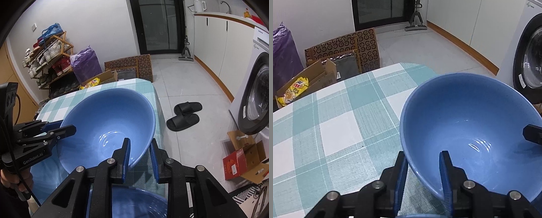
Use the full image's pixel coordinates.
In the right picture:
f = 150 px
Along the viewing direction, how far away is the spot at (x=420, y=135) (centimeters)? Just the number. 16.7
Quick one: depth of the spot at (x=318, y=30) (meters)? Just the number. 0.756
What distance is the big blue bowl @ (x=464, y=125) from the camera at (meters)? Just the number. 0.205
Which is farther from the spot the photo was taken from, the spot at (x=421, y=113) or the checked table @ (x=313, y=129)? checked table @ (x=313, y=129)
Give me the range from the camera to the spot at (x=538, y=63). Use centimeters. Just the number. 61.7
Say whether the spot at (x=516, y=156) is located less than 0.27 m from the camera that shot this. Yes
